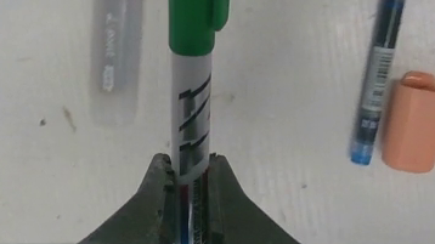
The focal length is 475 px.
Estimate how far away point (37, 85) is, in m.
0.259
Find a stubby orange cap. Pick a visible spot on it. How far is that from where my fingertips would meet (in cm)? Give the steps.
Where the fingertips would meet: at (193, 166), depth ≈ 14.9 cm
Stubby orange cap: at (415, 122), depth ≈ 21.2 cm
Ahead = object depth - fingertip depth = 21.2 - 14.9 = 6.3 cm
Right of the fingertips ≈ 9.9 cm
Down from the fingertips ≈ -1.2 cm
Total distance = √(ahead² + right² + down²) = √(6.3² + 9.9² + (-1.2)²) = 11.8 cm
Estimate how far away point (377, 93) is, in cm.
21.9
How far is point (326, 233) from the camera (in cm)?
24.9
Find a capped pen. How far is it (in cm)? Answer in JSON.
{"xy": [193, 107], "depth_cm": 11.5}
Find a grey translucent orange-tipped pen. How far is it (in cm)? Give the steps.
Location: (118, 21)
Opposite edges: (93, 20), (141, 22)
Size in the image = √((141 - 93)² + (22 - 20)²) = 48 px
Real size ≈ 2.4 cm
Distance from the camera = focal length · real size / size in the image = 475 · 2.4 / 48 = 23.8 cm
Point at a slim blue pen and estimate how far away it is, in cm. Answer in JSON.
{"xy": [385, 34], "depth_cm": 21.3}
